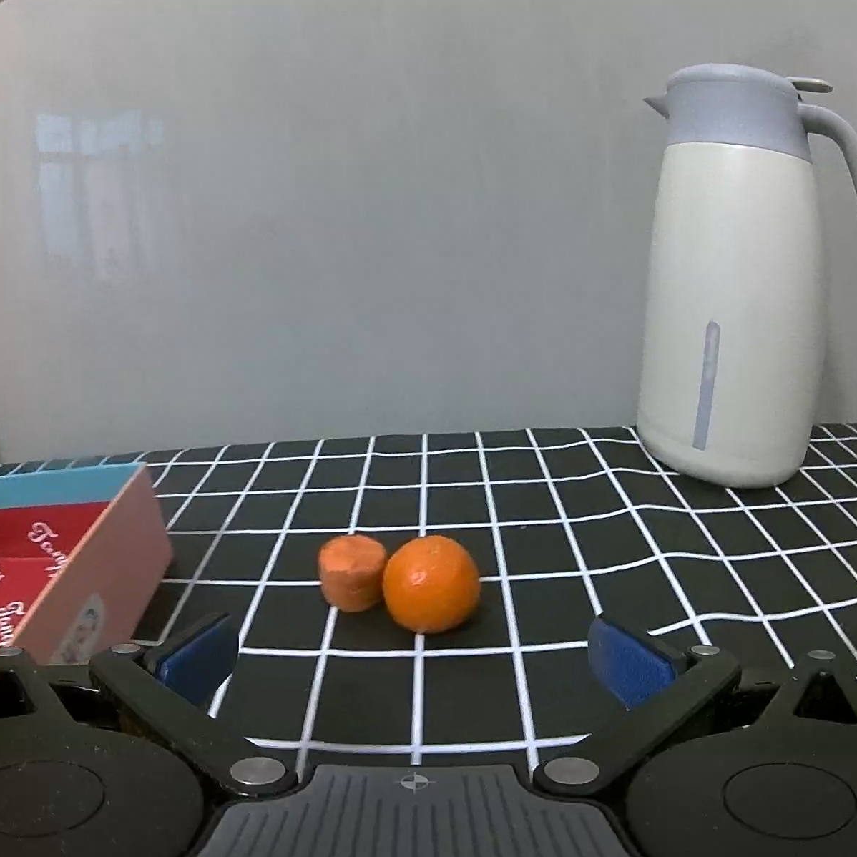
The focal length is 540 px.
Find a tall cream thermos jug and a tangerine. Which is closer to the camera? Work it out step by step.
Tall cream thermos jug: at (735, 295), depth ≈ 24.7 cm
Tangerine: at (429, 576), depth ≈ 20.3 cm
Comparison: 20.3 < 24.7
Answer: tangerine
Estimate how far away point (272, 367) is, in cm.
41.7
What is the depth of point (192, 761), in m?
0.060
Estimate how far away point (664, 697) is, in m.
0.075
